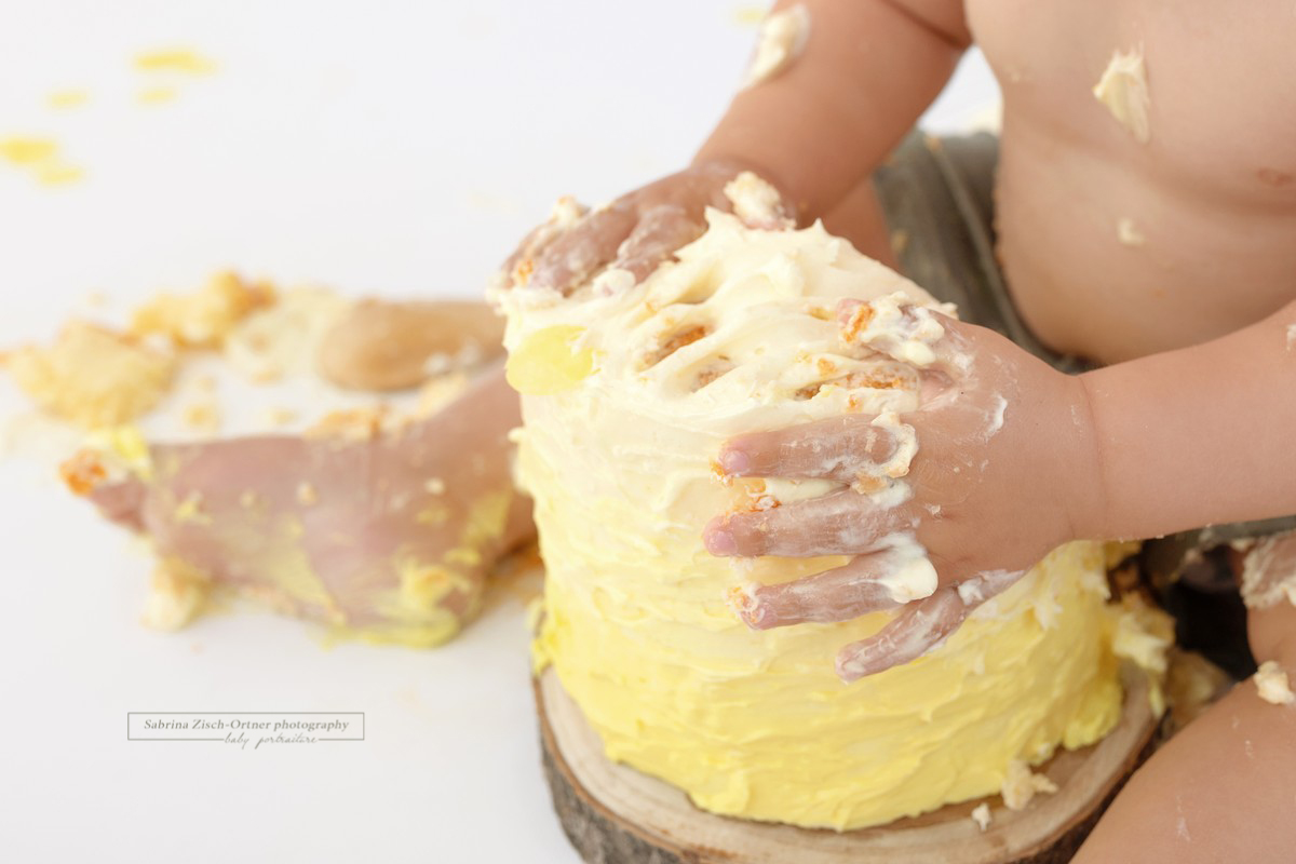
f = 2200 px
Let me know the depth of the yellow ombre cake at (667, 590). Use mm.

around 524mm

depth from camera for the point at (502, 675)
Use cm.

around 66.0cm

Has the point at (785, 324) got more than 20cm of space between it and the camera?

yes

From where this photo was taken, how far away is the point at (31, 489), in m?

around 0.735m

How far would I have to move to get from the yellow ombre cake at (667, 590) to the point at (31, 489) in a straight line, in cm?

around 29.8cm

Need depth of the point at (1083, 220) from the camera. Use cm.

around 60.1cm

